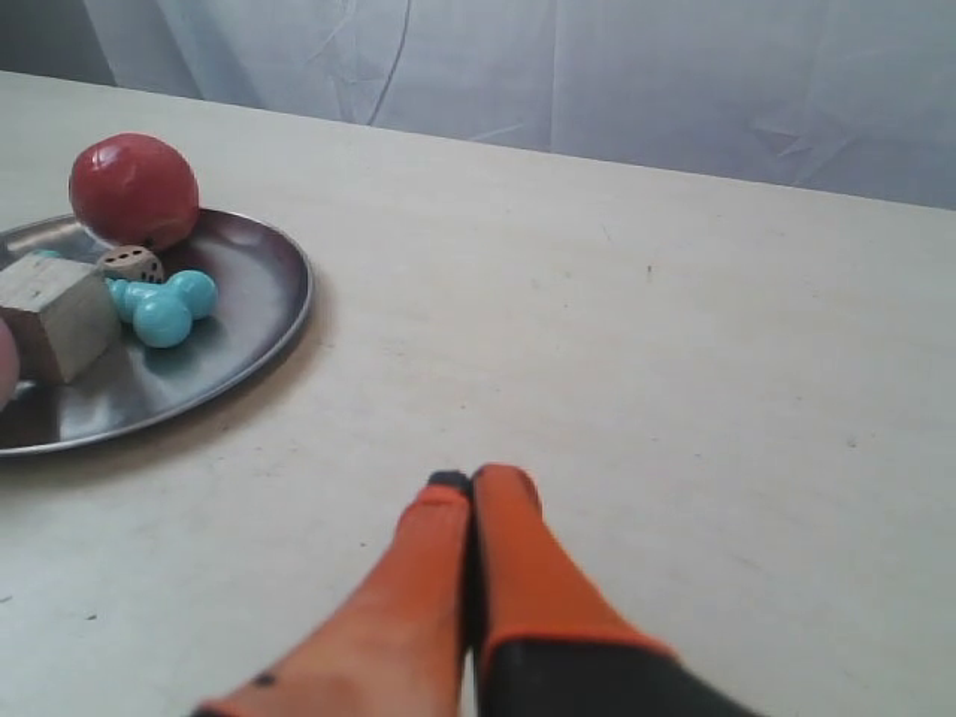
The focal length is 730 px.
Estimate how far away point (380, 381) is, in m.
0.418
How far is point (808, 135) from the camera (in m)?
0.712
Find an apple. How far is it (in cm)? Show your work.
Position in the image: (135, 190)
Endpoints: (125, 244), (145, 135)
Apparent size = sqrt((145 - 125)^2 + (244 - 135)^2) = 111 px
Physical size ≈ 7.5 cm
Distance = focal length * physical size / apparent size = 730 * 7.5 / 111 = 49.3 cm
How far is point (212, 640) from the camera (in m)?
0.291
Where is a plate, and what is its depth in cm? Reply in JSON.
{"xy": [138, 387], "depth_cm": 41.0}
